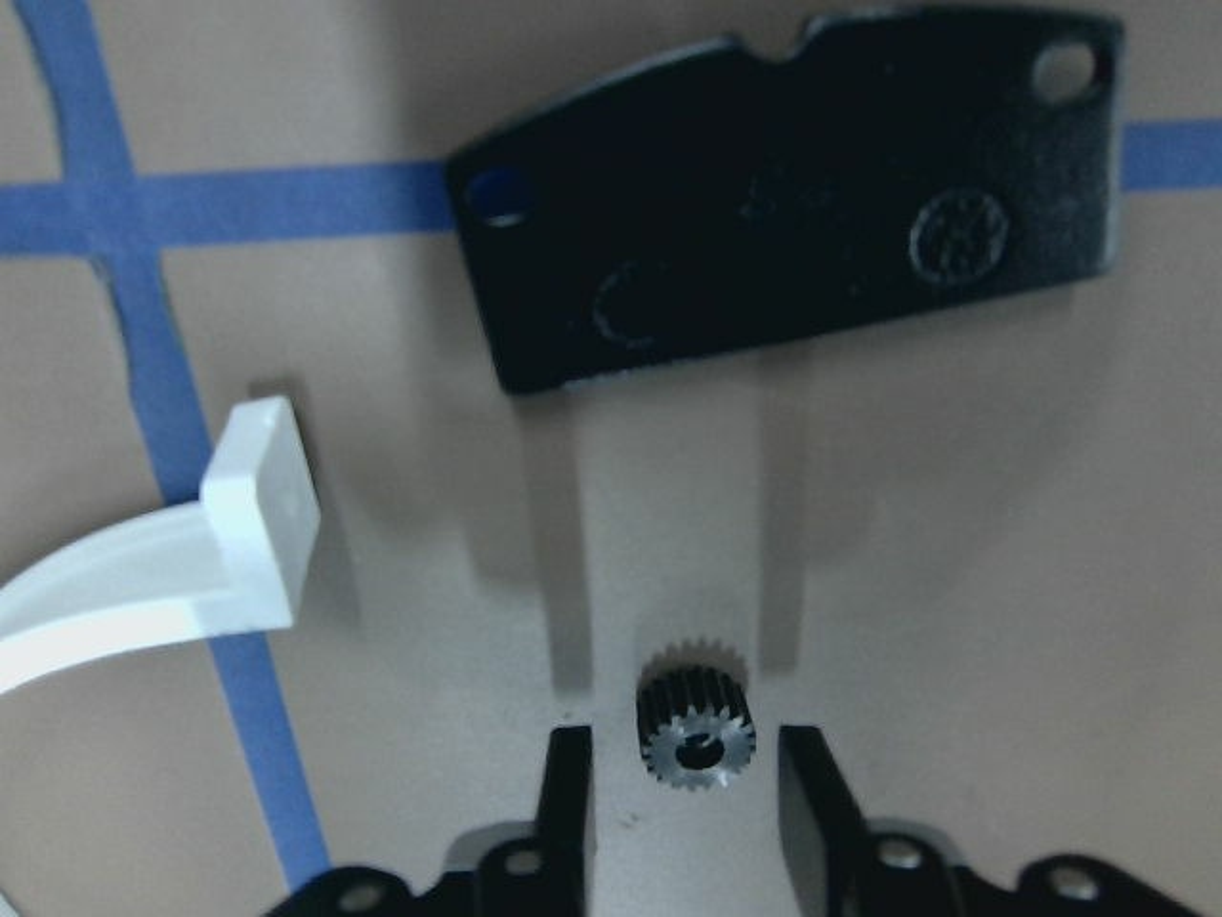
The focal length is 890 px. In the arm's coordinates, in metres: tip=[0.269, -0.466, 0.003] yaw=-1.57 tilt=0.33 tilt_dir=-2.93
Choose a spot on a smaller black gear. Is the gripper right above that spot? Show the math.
Smaller black gear: pixel (694, 717)
Going straight down, the gripper lands at: (684, 779)
Error right in the picture ≈ 0.001 m
Error up in the picture ≈ 0.014 m
Picture right, in the arm's axes = (cos(yaw), sin(yaw)) = (cos(-1.57), sin(-1.57)) = (0.001, -1.000)
Picture up, in the arm's axes = (-sin(yaw), cos(yaw)) = (1.000, 0.001)
Move = error right × picture right + error up × picture up = 0.001 × (0.001, -1.000) + 0.014 × (1.000, 0.001) = (0.014, -0.001) m
Goal = tip + move = (0.269, -0.466) + (0.014, -0.001) = (0.283, -0.467) m
Length of the move = √(0.014² + (-0.001)²) = 0.014 m
Lined up (within 0.02 m)? 0.014 < 0.02, so yes
